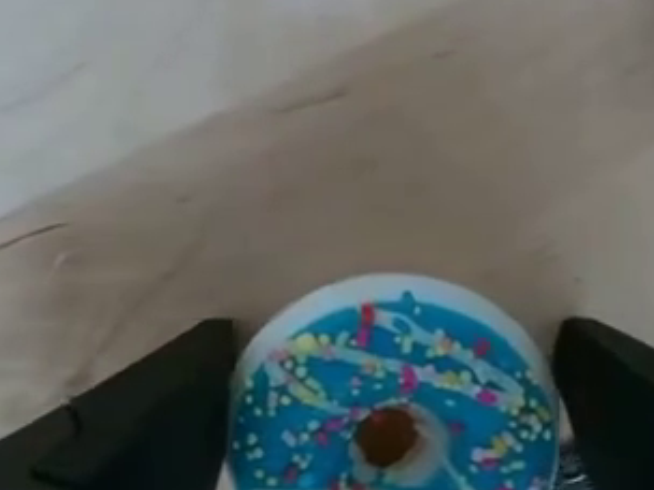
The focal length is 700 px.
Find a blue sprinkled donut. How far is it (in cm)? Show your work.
Position in the image: (390, 439)
Edges: (231, 440), (556, 440)
Apparent span = 556 − 231 = 325 px
Physical span ≈ 4.3 cm
Distance = focal length × physical span ÷ apparent span = 700 × 4.3 ÷ 325 = 9.3 cm
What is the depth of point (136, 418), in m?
0.072
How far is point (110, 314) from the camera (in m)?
0.108
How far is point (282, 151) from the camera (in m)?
0.102
